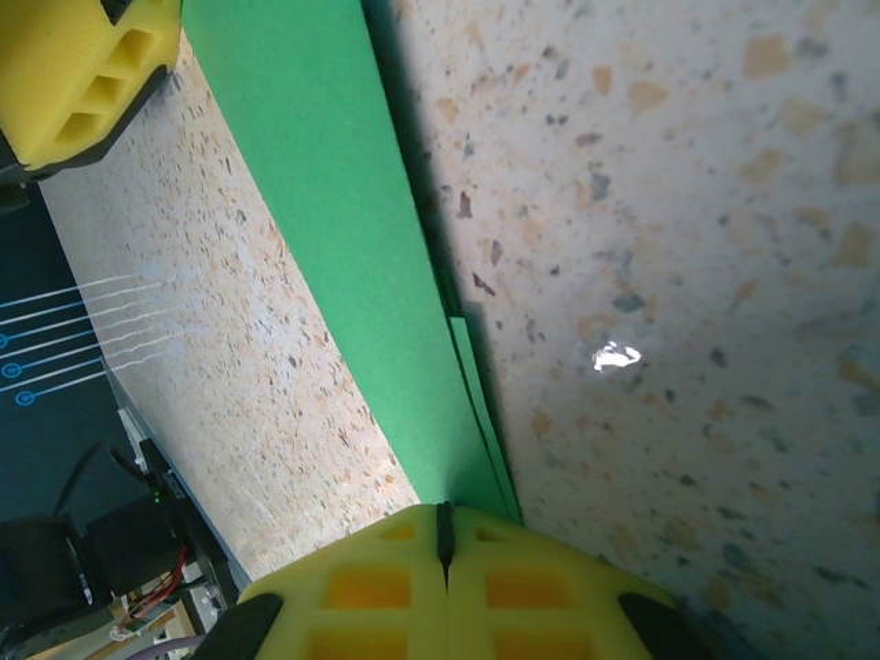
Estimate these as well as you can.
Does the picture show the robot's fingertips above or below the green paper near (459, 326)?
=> Below
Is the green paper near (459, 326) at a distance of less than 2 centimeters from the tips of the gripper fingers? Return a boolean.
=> False
